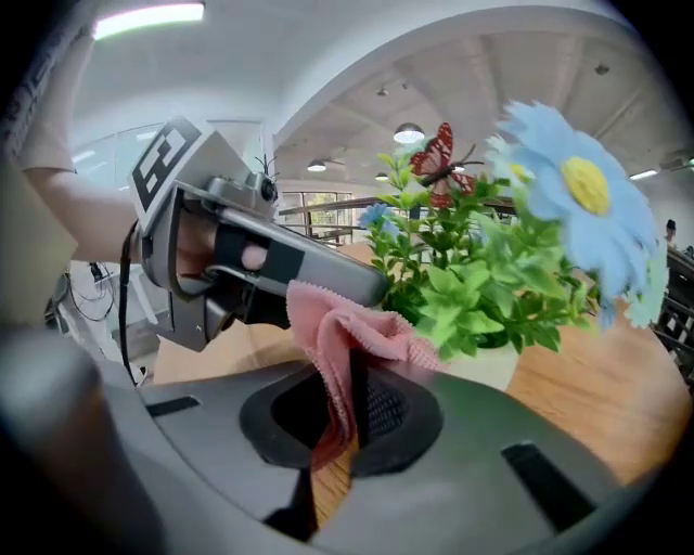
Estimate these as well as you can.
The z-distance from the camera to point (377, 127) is 3.53 metres.
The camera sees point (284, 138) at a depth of 1.87 metres.
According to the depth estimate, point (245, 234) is 0.09 metres from the camera.
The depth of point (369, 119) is 3.19 metres.
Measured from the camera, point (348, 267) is 0.09 metres away.
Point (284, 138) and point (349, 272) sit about 2.75 metres from each other.
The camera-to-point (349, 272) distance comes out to 0.10 metres.
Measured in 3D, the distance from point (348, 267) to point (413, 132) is 2.97 metres.
